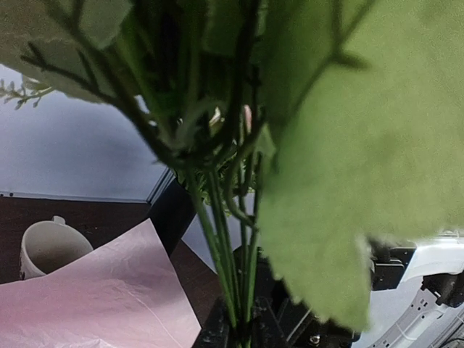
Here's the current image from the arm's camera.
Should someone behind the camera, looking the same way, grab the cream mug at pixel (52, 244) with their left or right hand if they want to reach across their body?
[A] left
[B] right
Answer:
[B] right
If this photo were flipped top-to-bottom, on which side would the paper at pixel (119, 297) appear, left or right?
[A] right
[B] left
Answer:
[B] left
